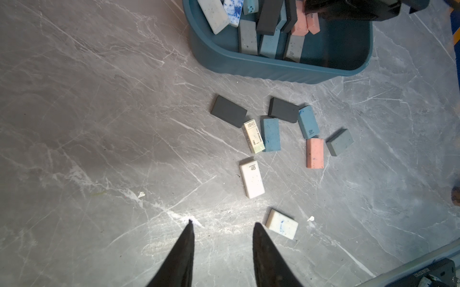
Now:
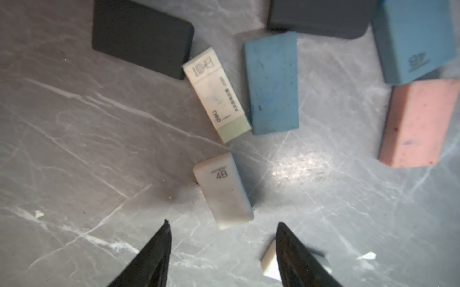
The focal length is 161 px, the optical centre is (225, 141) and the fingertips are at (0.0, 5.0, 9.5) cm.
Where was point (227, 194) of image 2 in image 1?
[255, 178]
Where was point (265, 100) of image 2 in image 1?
[269, 138]
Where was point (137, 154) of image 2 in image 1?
[213, 158]
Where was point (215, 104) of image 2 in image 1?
[254, 137]
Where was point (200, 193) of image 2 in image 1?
[239, 181]
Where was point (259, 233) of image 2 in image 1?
[264, 206]
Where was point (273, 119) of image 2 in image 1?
[272, 145]
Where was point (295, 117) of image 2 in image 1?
[279, 146]
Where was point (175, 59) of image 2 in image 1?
[241, 121]
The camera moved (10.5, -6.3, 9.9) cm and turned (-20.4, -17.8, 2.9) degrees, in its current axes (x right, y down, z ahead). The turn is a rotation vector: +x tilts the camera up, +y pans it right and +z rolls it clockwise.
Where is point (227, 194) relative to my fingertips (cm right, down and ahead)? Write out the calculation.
Match in image 1: (255, 178)
Lens distortion: small
Corrected for the turn = (255, 178) rotated by (20.4, 17.8, -2.9) degrees = (312, 117)
Parallax in x = 312 - 227 = 85 px
Pixels from centre = 312 - 225 = 87 px
Depth = (focal length · move right - pixels from centre · move ahead) / parallax = (161 · 10.5 - 87 · 9.9) / 85 = (1690.5 - 861.3) / 85 = 829.2 / 85 = 9.8 cm
Right of the camera = (x - centre x) · depth / focal length = (227 - 225) · 9.8 / 161 = 0.1 cm
Down from the camera = (y - centre y) · depth / focal length = (194 - 141) · 9.8 / 161 = 3.2 cm
Offset = (right, down, depth) - fingertips = (0.1, 3.2, 9.8) - (0.0, 5.0, 9.5) = (0.1, -1.8, 0.3) cm
Between the fingers? maybe
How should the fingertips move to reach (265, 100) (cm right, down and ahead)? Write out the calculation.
Match in image 1: (269, 138)
Lens distortion: small
Corrected for the turn = (269, 138) rotated by (20.4, 17.8, -2.9) degrees = (335, 67)
Parallax in x = 335 - 265 = 70 px
Pixels from centre = 335 - 225 = 110 px
Depth = (focal length · move right - pixels from centre · move ahead) / parallax = (161 · 10.5 - 110 · 9.9) / 70 = (1690.5 - 1089) / 70 = 601.5 / 70 = 8.6 cm
Right of the camera ≈ 2.2 cm
Down from the camera ≈ -2.0 cm
Offset = (right, down, depth) - fingertips = (2.2, -2.0, 8.6) - (0.0, 5.0, 9.5) = (2.2, -7.0, -0.9) cm
Between the fingers? no
